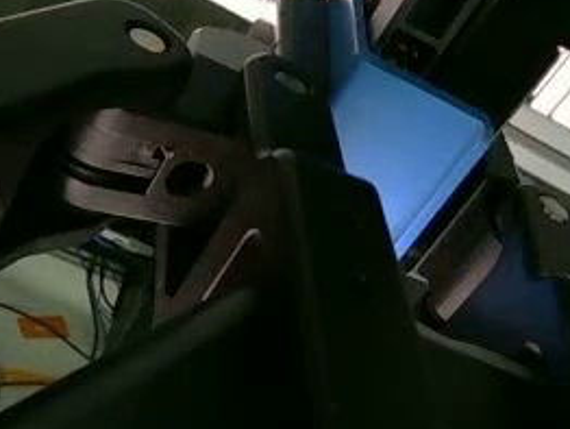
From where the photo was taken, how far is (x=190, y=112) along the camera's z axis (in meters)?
0.112

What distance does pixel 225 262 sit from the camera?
0.102 metres

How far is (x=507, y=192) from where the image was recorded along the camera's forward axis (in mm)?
131

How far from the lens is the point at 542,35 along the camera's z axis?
12.5 cm

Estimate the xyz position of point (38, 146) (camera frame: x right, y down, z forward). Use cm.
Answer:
(-2.8, -0.8, 10.0)

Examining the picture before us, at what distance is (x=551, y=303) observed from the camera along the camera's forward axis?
0.105m

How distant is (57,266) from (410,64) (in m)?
1.417

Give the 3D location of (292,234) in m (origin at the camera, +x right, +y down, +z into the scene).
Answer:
(0.001, 0.002, 0.088)

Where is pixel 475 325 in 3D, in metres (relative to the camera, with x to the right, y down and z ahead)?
(0.027, 0.015, 0.121)

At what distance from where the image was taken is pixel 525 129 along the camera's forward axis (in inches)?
19.98

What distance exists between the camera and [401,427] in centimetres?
7.4

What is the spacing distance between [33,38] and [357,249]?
4.5cm

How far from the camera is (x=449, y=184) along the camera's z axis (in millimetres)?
139

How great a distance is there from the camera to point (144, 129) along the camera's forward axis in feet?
0.353

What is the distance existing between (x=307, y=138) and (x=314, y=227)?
2.2 cm
